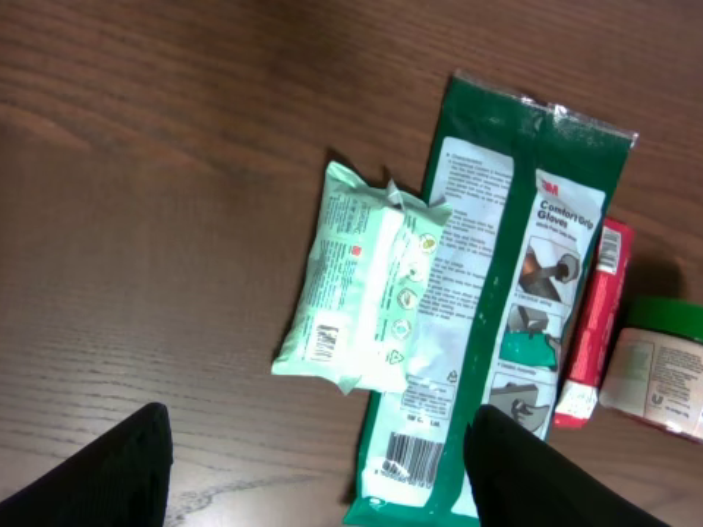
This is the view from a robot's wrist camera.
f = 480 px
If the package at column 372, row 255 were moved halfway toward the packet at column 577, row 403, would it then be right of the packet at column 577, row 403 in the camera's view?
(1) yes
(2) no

2

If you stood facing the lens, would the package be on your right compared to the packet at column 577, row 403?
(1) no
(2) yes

2

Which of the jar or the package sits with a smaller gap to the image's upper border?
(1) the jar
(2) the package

2

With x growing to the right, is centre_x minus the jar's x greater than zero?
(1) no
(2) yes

1

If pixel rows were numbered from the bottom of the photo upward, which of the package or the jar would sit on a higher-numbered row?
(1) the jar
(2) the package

2

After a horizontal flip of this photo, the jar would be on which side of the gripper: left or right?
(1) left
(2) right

1

